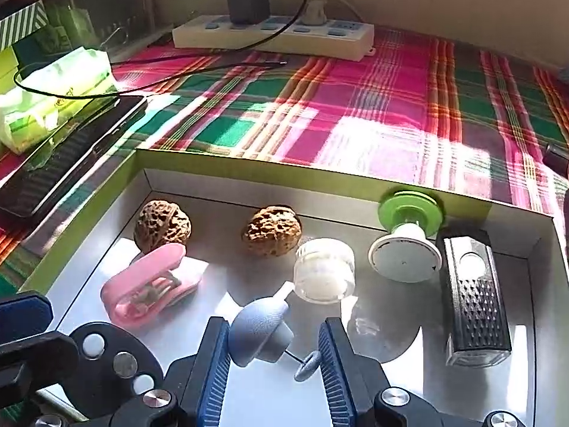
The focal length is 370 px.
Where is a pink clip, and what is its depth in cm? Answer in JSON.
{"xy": [146, 287], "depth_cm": 15.7}
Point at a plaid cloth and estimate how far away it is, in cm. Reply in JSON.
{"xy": [433, 112], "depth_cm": 27.7}
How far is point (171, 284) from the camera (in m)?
0.17
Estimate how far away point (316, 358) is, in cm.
12.1
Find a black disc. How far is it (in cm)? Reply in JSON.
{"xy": [99, 386], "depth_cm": 12.5}
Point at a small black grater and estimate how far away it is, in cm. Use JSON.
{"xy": [476, 321], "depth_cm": 12.9}
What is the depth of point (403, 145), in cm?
24.6
